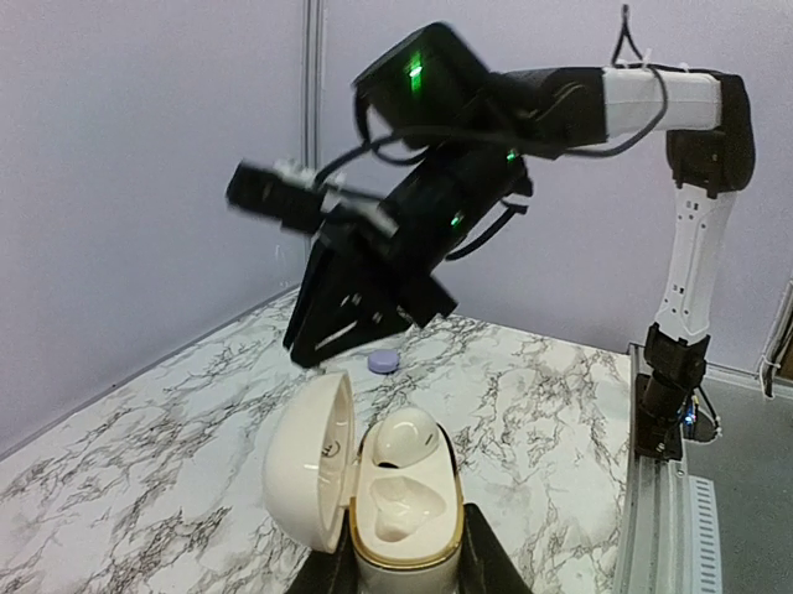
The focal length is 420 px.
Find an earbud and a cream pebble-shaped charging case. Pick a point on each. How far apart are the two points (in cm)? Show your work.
Earbud: pixel (409, 436), depth ≈ 9.5 cm
Cream pebble-shaped charging case: pixel (405, 510), depth ≈ 7.8 cm
Gap across the image ≈ 1.1 cm
Depth gap = 9.5 - 7.8 = 1.7 cm
Distance = √(gap across the image² + depth gap²) = √(1.1² + 1.7²) = 2.0 cm
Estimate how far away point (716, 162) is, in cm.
32.5
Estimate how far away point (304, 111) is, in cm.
83.9
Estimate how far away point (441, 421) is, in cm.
52.8
